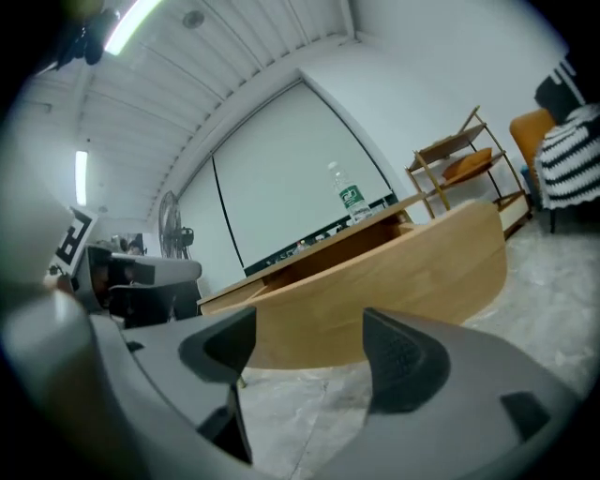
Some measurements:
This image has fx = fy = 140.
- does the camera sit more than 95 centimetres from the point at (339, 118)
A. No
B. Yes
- B
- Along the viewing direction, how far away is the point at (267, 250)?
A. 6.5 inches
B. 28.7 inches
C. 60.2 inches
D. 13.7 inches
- C
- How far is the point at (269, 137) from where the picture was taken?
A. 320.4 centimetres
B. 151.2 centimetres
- B
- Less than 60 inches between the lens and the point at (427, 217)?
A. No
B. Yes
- B
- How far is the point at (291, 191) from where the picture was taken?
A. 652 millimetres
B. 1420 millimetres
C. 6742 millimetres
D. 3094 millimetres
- B
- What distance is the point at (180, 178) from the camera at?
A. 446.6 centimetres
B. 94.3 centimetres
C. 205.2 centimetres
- C
